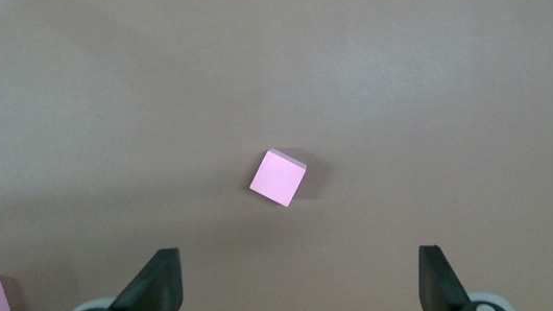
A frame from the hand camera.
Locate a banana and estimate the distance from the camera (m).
Banana not found

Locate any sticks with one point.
Not in this picture

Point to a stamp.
Stamp not visible

